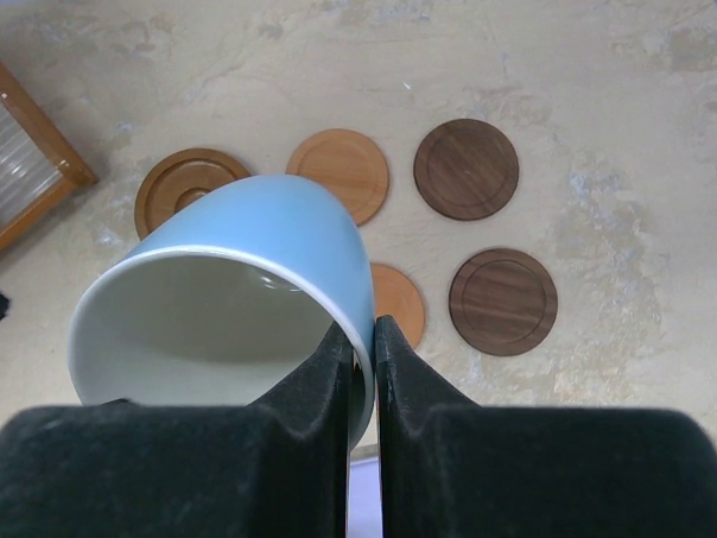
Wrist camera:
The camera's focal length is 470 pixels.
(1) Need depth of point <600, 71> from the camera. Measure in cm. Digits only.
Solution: 41.0
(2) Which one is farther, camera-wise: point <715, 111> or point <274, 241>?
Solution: point <715, 111>
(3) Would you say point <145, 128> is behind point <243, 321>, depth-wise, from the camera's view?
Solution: yes
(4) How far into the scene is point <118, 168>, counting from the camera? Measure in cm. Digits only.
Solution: 42.4
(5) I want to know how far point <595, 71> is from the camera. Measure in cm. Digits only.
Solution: 41.0
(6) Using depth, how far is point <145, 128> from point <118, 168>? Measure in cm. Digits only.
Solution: 4.3
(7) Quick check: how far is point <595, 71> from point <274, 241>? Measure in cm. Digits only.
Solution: 40.9
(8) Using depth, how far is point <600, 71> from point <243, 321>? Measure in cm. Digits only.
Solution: 39.8
